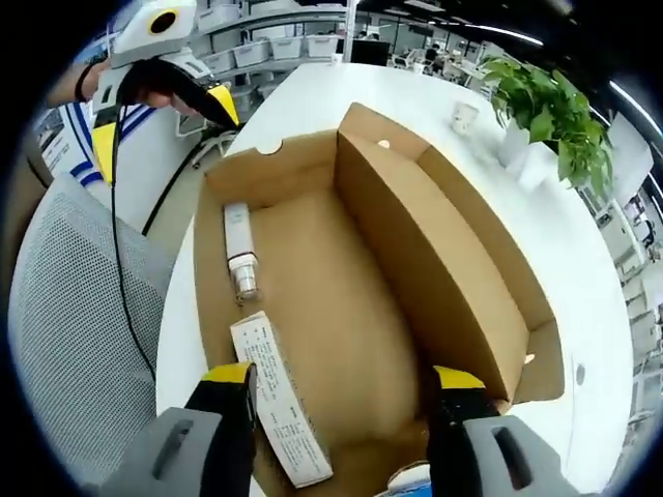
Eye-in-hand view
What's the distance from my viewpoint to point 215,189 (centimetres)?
20.1 cm
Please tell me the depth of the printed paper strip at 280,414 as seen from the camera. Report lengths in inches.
4.1 in
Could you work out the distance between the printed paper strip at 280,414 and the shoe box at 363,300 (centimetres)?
13.2 cm
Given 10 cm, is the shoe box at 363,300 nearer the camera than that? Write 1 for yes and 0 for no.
0
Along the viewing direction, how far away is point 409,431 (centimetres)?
15.0 cm
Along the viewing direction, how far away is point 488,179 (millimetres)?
340 mm
